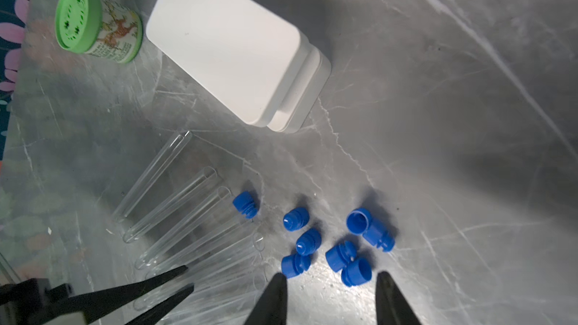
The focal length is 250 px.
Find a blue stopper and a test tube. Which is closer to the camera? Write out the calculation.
Blue stopper: at (309, 242), depth ~ 18.4 cm
Test tube: at (180, 138), depth ~ 26.3 cm
Compare the depths: 18.4 < 26.3
Answer: blue stopper
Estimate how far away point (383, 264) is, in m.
0.17
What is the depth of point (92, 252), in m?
0.32
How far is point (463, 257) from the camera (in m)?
0.16
